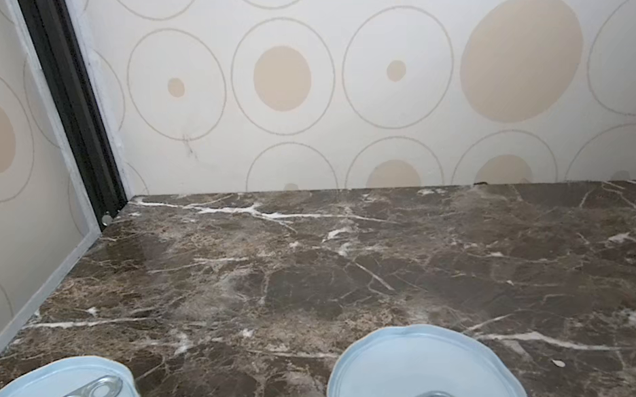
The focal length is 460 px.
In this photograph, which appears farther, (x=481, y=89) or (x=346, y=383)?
(x=481, y=89)

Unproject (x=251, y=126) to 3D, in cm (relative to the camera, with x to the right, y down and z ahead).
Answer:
(-7.2, -6.9, 49.5)

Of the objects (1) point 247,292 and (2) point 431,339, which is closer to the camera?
(2) point 431,339

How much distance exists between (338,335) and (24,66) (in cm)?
38.2

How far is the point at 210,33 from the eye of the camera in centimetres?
46.0

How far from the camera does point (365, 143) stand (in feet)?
1.619

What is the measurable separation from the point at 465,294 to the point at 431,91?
0.219m

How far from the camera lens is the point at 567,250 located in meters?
0.353

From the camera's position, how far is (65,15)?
446 millimetres

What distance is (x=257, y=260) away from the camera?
37.0cm

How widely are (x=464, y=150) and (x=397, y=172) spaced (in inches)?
2.73

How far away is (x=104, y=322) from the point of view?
31.5 cm

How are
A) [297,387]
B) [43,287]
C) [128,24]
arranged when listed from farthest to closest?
1. [128,24]
2. [43,287]
3. [297,387]

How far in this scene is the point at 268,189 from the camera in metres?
0.520

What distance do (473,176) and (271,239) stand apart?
23.3cm

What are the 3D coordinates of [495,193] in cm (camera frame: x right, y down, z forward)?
(16.3, -0.1, 43.9)

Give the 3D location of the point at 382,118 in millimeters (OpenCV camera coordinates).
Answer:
(64, -73, 483)

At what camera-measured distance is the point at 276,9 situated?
44.8 cm

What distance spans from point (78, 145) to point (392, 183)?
33.7cm

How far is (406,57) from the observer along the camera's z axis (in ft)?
1.503

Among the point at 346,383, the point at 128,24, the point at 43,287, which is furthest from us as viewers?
the point at 128,24

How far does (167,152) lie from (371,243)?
0.865ft

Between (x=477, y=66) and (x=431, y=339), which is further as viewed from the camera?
(x=477, y=66)
